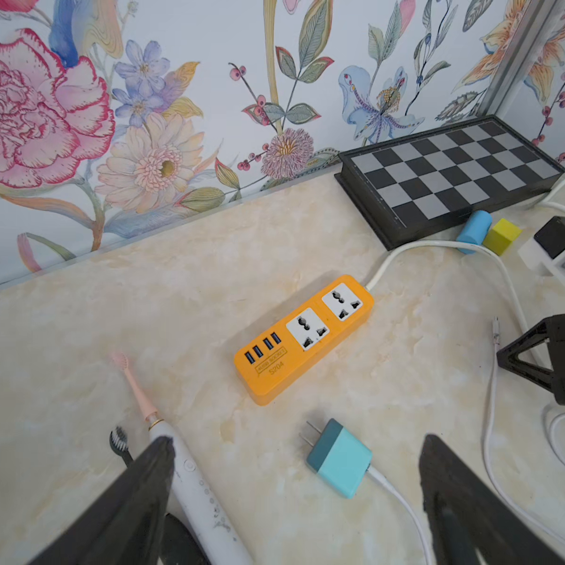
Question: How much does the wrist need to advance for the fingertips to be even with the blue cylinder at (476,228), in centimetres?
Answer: approximately 34.0 cm

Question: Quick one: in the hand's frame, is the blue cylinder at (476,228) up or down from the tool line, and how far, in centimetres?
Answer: down 5.0 cm

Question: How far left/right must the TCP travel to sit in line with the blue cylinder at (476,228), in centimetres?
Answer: right 23.7 cm

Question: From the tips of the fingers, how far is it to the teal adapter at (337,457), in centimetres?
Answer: approximately 19.1 cm

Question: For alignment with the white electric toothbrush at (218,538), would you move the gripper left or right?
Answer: left

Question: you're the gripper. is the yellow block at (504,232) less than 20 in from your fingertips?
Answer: yes

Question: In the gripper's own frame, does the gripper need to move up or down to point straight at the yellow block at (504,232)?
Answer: down

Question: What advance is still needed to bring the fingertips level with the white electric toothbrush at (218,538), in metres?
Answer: approximately 0.065 m

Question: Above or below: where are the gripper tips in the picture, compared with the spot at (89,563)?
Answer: above

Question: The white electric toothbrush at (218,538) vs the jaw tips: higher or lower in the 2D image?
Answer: lower

